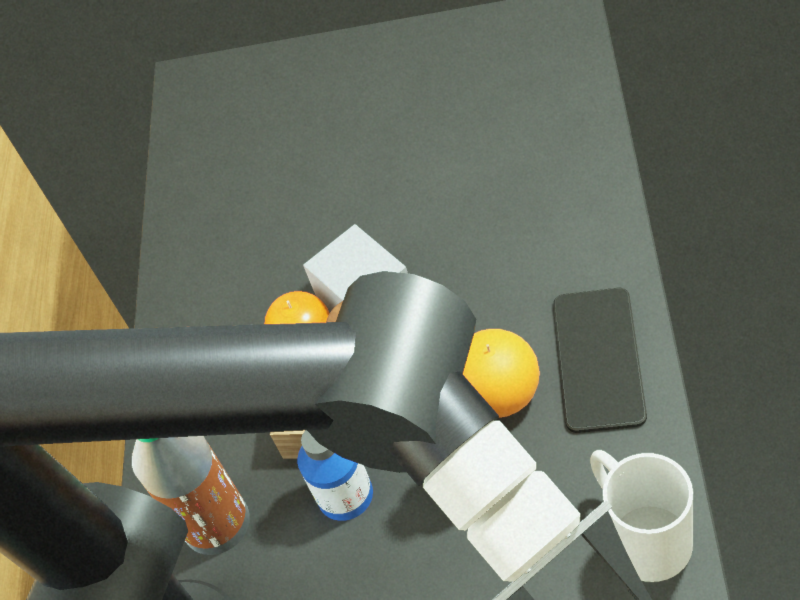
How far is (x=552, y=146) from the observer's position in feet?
4.668

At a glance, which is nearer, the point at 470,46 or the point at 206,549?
the point at 206,549

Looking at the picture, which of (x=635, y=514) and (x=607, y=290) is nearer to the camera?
(x=635, y=514)

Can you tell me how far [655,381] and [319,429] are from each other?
1.548 ft

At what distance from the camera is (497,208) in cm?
138.8

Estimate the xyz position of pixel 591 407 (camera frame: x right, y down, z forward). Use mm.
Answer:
(179, 101, 1221)

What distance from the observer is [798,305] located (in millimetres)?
2175

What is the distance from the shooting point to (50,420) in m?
0.803

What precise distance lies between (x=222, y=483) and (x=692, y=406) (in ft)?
3.731

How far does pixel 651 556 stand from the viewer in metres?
1.079

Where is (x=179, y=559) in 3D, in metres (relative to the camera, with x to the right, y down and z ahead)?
(-0.206, 0.243, 1.218)

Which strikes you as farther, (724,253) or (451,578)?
(724,253)

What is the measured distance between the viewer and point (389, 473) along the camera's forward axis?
1.229 m

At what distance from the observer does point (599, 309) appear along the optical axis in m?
1.281

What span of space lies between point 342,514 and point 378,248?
10.59 inches

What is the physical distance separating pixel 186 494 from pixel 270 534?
127mm

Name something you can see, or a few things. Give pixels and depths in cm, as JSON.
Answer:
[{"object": "phone", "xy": [599, 361], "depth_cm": 124.7}]

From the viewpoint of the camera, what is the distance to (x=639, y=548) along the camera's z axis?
1070mm
